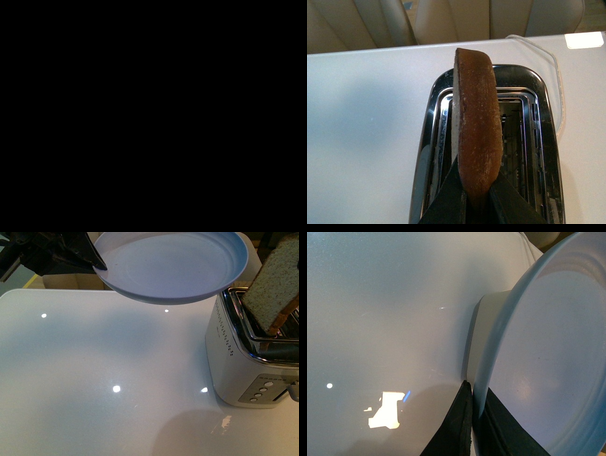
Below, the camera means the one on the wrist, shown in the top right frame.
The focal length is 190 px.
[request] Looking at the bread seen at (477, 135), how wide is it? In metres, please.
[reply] 0.02 m.
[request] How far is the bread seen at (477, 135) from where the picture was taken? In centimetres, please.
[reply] 7 cm.
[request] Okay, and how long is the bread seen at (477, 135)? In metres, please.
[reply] 0.07 m.
